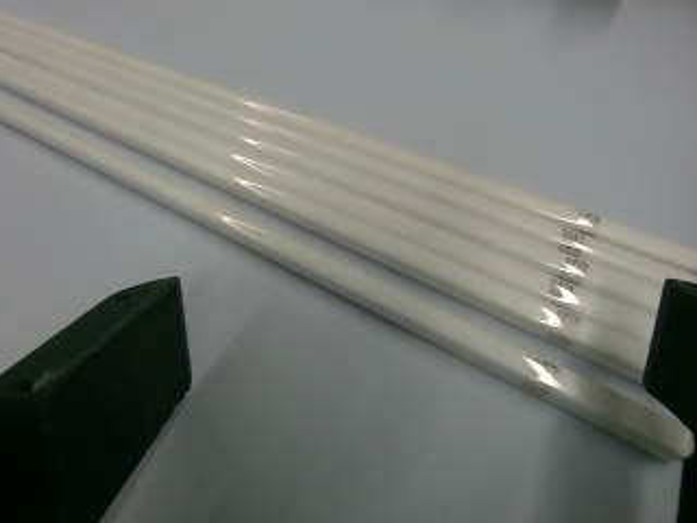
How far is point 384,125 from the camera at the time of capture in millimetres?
142

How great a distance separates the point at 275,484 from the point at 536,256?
0.260ft

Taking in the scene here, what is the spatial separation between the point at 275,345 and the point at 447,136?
8.0 cm

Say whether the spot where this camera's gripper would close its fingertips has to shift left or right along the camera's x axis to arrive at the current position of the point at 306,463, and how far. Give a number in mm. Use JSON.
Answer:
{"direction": "left", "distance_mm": 25}

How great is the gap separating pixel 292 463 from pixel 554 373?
0.06 metres

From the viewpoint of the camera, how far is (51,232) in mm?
121

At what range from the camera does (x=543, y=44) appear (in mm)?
165

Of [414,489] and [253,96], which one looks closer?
[414,489]

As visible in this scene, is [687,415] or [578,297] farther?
[578,297]

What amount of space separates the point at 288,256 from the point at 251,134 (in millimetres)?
40

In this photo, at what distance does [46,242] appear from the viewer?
0.391 feet

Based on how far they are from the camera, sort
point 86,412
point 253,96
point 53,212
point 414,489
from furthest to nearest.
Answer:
point 253,96, point 53,212, point 414,489, point 86,412

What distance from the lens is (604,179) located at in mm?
135

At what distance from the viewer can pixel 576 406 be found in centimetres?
10.2

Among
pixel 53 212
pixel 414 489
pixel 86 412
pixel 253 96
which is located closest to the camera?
pixel 86 412

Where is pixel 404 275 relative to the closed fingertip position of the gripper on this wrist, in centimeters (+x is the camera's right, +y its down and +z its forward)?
(-0.2, -0.4, 0.5)

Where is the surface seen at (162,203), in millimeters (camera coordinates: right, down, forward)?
(-48, -15, 126)

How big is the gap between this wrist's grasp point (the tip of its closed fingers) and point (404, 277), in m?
0.007

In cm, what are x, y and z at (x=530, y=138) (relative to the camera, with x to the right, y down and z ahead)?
(5.6, -3.8, 14.2)

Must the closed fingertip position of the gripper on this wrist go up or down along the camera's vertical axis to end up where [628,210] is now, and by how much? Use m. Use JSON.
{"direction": "up", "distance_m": 0.022}

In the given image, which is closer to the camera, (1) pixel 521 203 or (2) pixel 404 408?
(2) pixel 404 408

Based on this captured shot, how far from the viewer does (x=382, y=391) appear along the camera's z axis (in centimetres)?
10.3

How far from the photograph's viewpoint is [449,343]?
0.358 ft

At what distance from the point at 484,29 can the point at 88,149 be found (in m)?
0.14

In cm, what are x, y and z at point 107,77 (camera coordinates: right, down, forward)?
(-7.2, -5.5, 14.5)

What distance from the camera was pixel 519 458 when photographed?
0.318 feet
